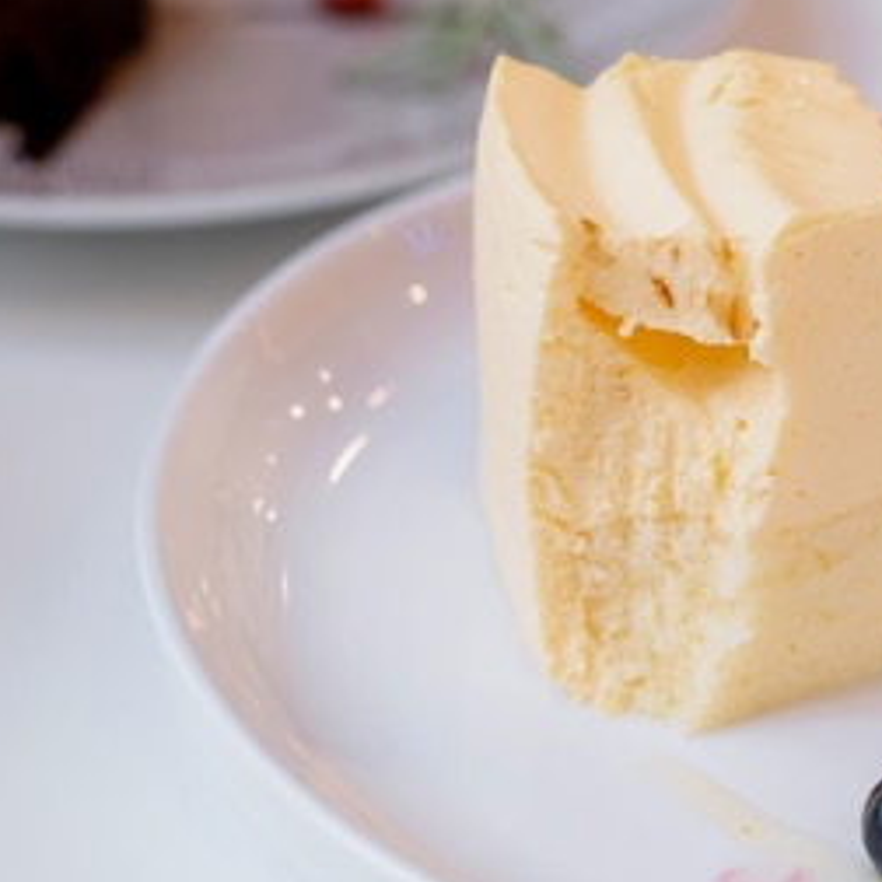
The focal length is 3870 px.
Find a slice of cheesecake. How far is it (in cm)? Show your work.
Pixel: (715, 386)
Edges: (645, 57), (785, 701)
Size in the image = √((785 − 645)² + (701 − 57)²) = 659 px
True size ≈ 7.5 cm
Depth = focal length × true size / size in the image = 3870 × 7.5 / 659 = 44.0 cm
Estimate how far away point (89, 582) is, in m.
0.46
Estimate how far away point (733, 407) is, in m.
0.44
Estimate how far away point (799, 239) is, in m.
0.43
